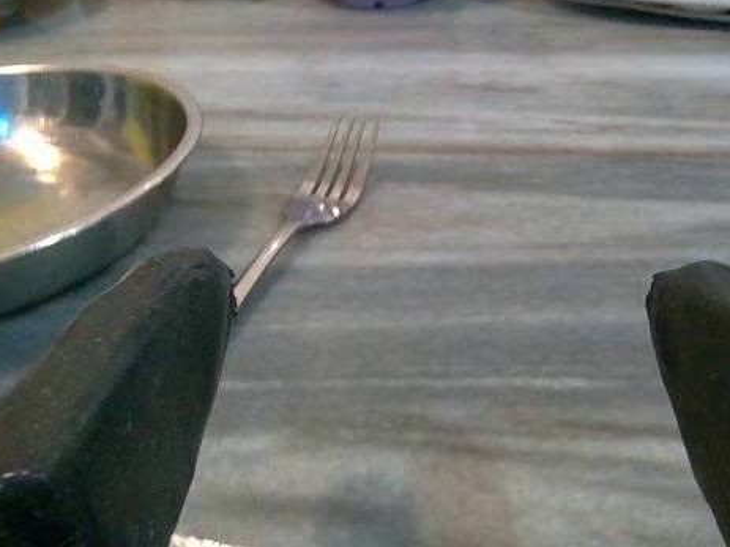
- please estimate depth for the fork at pixel (314, 199)
In inches, please. Digits only.
= 8.7
- what is distance of the spot at (462, 139) to the camera
In inches, please. Digits only.
= 10.2
- How distant is the spot at (405, 205) from the fork at pixel (314, 199), in inches? Digits only.
= 1.2
- between the spot at (295, 325) and the spot at (405, 205) which is further from camera
= spot at (405, 205)
